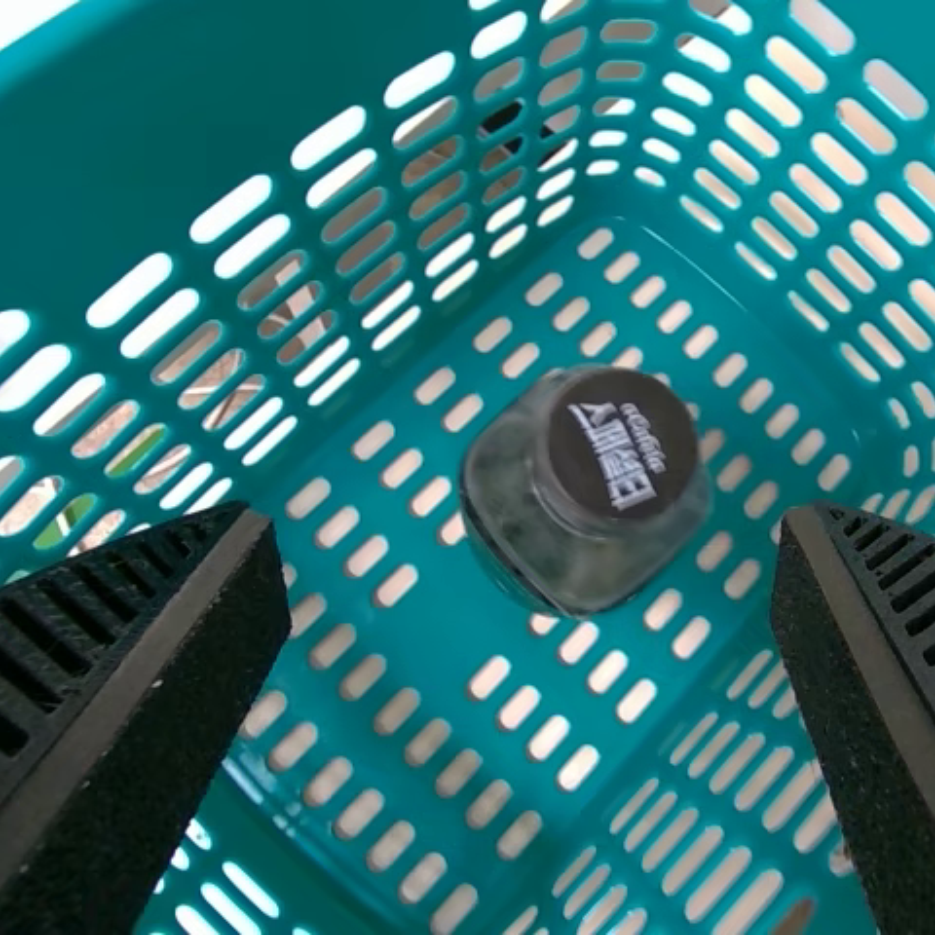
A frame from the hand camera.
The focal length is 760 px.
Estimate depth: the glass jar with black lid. 17.8 centimetres.
